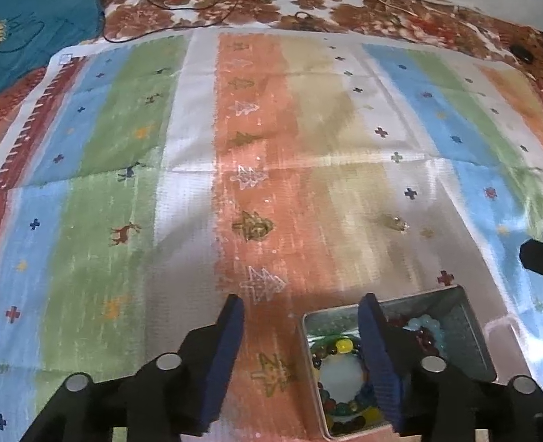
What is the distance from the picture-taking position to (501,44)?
2.365 ft

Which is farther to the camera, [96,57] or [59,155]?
[96,57]

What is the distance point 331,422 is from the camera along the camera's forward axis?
0.21 metres

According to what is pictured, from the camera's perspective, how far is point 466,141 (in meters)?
0.44

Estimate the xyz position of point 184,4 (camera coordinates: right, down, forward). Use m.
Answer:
(-0.242, -0.561, 0.675)

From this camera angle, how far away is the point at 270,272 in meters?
0.30

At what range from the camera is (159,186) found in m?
0.35

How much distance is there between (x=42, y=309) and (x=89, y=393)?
26.6cm

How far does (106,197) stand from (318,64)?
0.43 m

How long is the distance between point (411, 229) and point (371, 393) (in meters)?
0.19

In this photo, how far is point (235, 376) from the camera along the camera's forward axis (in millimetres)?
235

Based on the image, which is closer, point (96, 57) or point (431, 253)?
point (431, 253)

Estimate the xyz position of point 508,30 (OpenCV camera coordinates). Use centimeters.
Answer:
(81.8, -68.7, 74.4)

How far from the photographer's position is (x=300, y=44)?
58.4 centimetres

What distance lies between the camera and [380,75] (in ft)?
1.74

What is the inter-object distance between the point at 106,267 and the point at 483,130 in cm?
61.1

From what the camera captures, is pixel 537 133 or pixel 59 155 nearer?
pixel 59 155

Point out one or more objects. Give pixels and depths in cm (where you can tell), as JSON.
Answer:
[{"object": "striped cloth", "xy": [139, 173], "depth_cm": 35.4}, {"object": "small ring", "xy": [396, 223]}]
